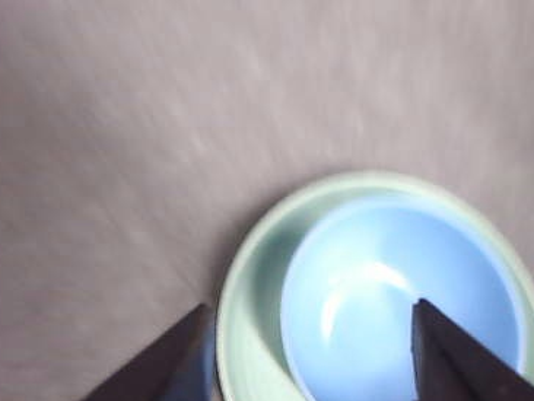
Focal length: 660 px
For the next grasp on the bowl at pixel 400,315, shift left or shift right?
right
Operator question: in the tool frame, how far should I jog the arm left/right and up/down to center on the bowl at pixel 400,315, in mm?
right by 52mm / down by 164mm
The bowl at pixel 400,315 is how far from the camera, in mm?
415mm
